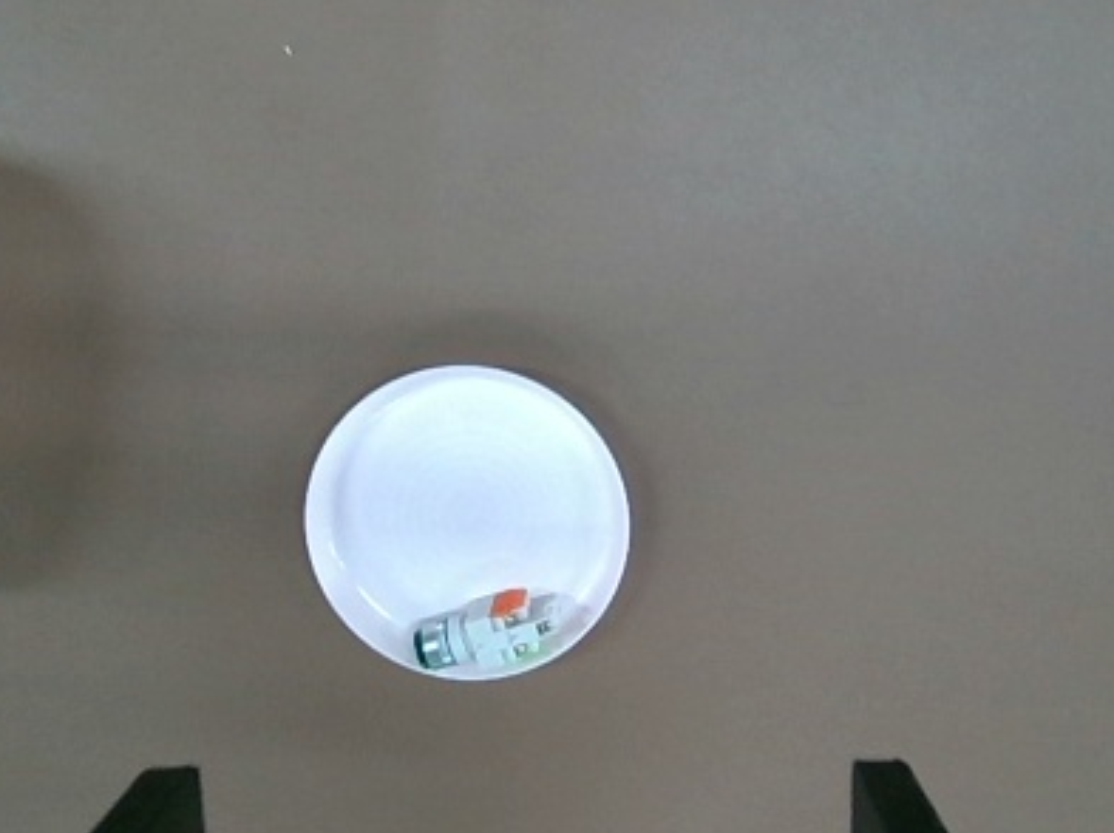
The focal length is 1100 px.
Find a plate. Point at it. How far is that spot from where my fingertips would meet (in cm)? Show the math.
Where the fingertips would meet: at (529, 783), depth ≈ 16.4 cm
Plate: at (466, 485), depth ≈ 63.2 cm
Ahead = object depth - fingertip depth = 63.2 - 16.4 = 46.8 cm
Right of the fingertips ≈ -6.7 cm
Down from the fingertips ≈ -0.1 cm
Total distance = √(ahead² + right² + down²) = √(46.8² + (-6.7)² + (-0.1)²) = 47.3 cm
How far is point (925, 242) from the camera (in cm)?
60.1
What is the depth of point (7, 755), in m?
0.674
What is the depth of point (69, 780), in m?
0.675
